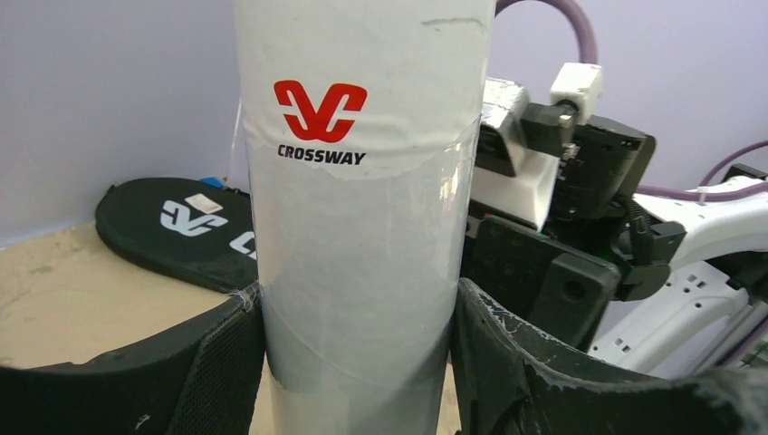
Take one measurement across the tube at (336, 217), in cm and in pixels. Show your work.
Physical size ~ 5.4 cm
Opposite edges: (254, 217), (465, 217)
Size in pixels = 465 - 254 = 211 px
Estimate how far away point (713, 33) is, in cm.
63.1
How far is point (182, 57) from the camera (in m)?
0.671
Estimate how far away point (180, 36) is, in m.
0.649
